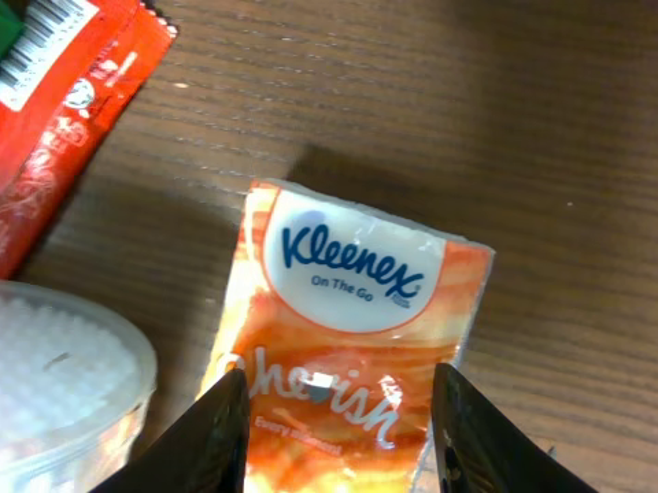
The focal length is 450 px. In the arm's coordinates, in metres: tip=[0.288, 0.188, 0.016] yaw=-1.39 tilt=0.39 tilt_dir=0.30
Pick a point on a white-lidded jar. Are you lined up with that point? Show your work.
White-lidded jar: pixel (28, 363)
Going straight down, the gripper lands at: (332, 407)
Gap right in the image: about -0.063 m
Gap up in the image: about 0.010 m
Image right, in the arm's axes = (cos(yaw), sin(yaw)) = (cos(-1.39), sin(-1.39)) = (0.180, -0.984)
Image up, in the arm's axes = (-sin(yaw), cos(yaw)) = (0.984, 0.180)
Move = gap right * image right + gap up * image up = -0.063 * (0.180, -0.984) + 0.010 * (0.984, 0.180) = (-0.001, 0.064) m
Goal = tip + move = (0.288, 0.188) + (-0.001, 0.064) = (0.287, 0.252) m
Length of the move = sqrt((-0.001)^2 + 0.064^2) = 0.064 m
Lined up (within 0.02 m)? 0.064 >= 0.02, so no
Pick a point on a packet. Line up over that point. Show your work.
Packet: pixel (357, 285)
Going straight down, the gripper lands at: (332, 407)
Gap right in the image: about 0.005 m
Gap up in the image: about 0.027 m
Image right, in the arm's axes = (cos(yaw), sin(yaw)) = (cos(-1.39), sin(-1.39)) = (0.180, -0.984)
Image up, in the arm's axes = (-sin(yaw), cos(yaw)) = (0.984, 0.180)
Move = gap right * image right + gap up * image up = 0.005 * (0.180, -0.984) + 0.027 * (0.984, 0.180) = (0.027, 0.000) m
Goal = tip + move = (0.288, 0.188) + (0.027, 0.000) = (0.315, 0.188) m
Length of the move = sqrt(0.027^2 + 0.000^2) = 0.027 m
Lined up before moving (within 0.02 m)? 0.027 >= 0.02, so no
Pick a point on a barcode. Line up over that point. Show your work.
Barcode: pixel (61, 19)
Going straight down, the gripper lands at: (332, 407)
Gap right in the image: about -0.069 m
Gap up in the image: about 0.089 m
Image right, in the arm's axes = (cos(yaw), sin(yaw)) = (cos(-1.39), sin(-1.39)) = (0.180, -0.984)
Image up, in the arm's axes = (-sin(yaw), cos(yaw)) = (0.984, 0.180)
Move = gap right * image right + gap up * image up = -0.069 * (0.180, -0.984) + 0.089 * (0.984, 0.180) = (0.075, 0.084) m
Goal = tip + move = (0.288, 0.188) + (0.075, 0.084) = (0.363, 0.272) m
Length of the move = sqrt(0.075^2 + 0.084^2) = 0.113 m
Lined up before moving (within 0.02 m)? 0.113 >= 0.02, so no
